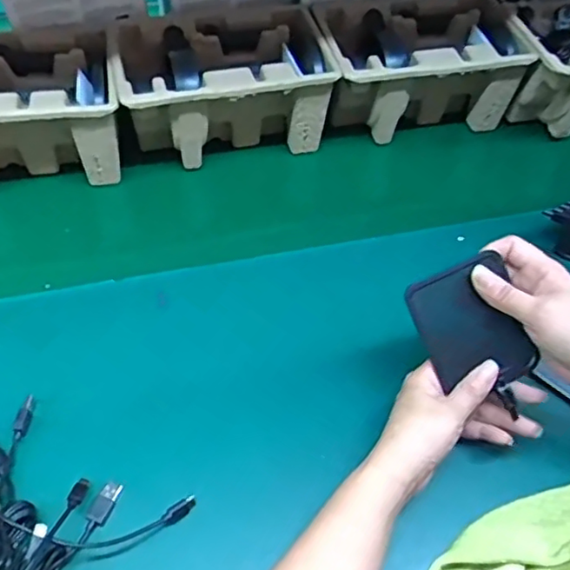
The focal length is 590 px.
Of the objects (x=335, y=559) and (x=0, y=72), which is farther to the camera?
(x=0, y=72)

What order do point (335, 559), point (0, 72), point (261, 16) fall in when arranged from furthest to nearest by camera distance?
point (261, 16), point (0, 72), point (335, 559)

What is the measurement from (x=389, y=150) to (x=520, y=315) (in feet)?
1.114

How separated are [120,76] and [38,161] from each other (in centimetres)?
14.4

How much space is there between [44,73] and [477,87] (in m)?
0.473

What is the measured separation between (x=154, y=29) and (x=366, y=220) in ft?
1.091

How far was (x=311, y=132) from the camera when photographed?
0.671 meters

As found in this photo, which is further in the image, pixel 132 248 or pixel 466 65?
pixel 132 248

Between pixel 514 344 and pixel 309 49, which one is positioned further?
pixel 309 49

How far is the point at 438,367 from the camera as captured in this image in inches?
17.82

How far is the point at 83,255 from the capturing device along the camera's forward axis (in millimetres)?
735

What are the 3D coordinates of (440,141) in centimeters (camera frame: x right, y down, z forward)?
(18.4, -17.0, 70.1)

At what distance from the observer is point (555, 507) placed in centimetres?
31.4

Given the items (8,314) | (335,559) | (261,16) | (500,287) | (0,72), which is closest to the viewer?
(335,559)

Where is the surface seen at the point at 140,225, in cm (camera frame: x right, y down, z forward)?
(-18.0, -7.4, 73.9)

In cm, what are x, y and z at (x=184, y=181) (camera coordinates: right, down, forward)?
(-12.1, -12.5, 71.6)

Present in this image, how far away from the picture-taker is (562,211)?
578 millimetres

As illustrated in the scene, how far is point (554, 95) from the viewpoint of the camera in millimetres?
662

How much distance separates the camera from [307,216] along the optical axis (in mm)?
755

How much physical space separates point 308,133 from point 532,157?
27.0cm

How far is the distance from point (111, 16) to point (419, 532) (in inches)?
23.90

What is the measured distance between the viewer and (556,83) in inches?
25.21

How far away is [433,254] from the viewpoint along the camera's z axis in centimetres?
61.6
